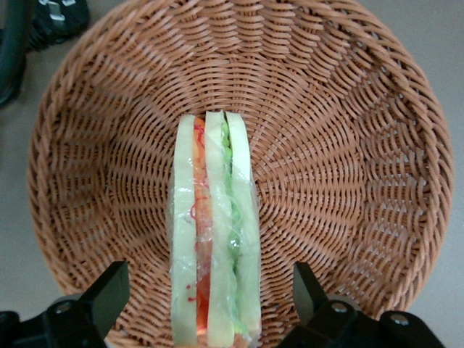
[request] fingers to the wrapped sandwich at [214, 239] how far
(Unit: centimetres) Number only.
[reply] 2.3
